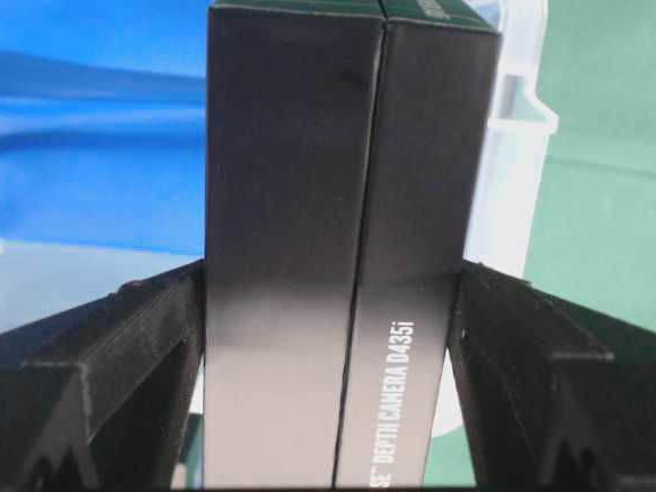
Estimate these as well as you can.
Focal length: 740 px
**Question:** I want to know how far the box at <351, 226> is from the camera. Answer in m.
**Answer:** 0.134 m.

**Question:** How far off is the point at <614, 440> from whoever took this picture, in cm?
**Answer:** 7.8 cm.

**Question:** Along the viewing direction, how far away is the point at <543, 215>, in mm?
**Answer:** 447 mm.

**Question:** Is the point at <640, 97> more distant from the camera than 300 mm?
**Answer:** Yes.

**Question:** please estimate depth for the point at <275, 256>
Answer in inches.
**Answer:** 5.4 in.

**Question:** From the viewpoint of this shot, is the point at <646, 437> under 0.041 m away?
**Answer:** No.

